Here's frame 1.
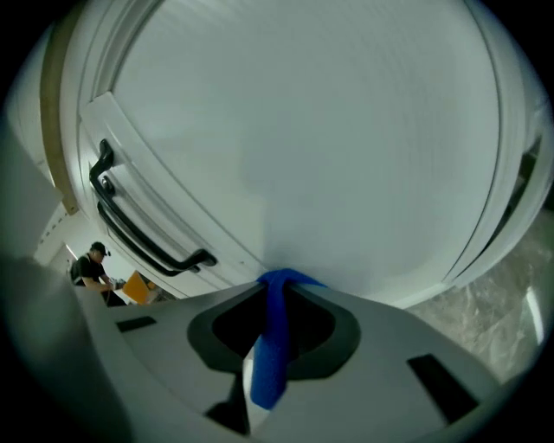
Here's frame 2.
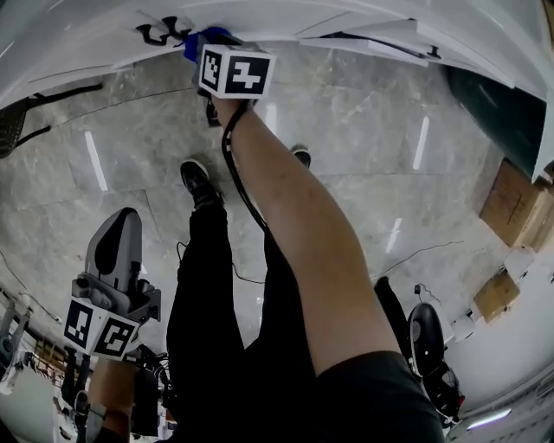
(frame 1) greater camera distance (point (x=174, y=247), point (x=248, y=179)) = point (x=174, y=247)
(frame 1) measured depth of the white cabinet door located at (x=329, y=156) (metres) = 0.047
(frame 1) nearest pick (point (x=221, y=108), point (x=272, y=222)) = point (x=221, y=108)
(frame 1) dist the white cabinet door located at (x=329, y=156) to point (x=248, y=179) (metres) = 0.036
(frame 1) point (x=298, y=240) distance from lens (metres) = 0.080
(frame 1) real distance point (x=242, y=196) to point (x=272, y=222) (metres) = 0.022
